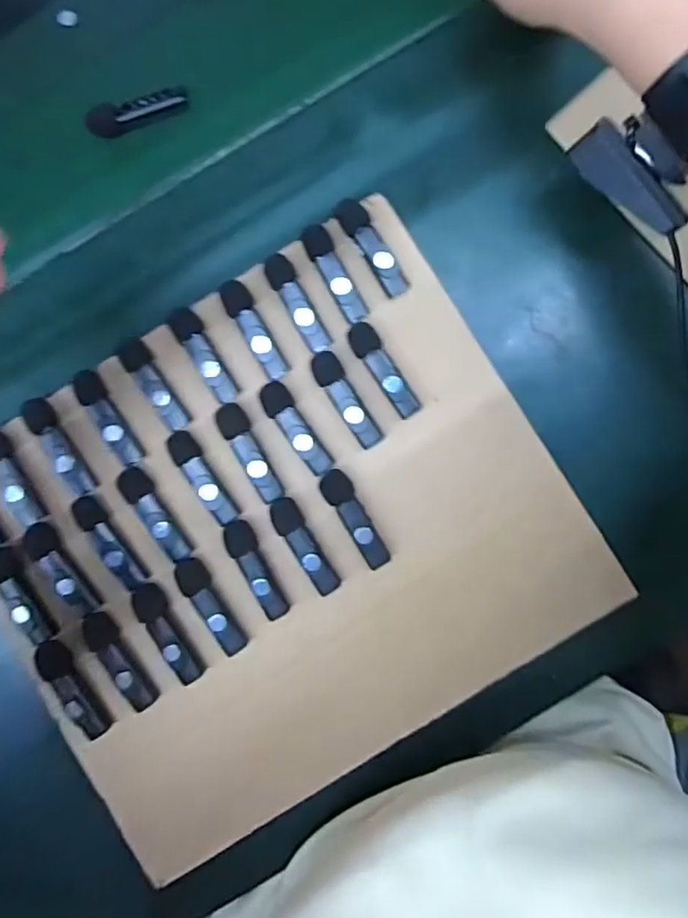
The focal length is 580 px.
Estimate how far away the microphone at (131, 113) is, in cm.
38.9
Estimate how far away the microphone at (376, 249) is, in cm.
36.3
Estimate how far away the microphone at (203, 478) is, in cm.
35.6
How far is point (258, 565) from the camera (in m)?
0.352
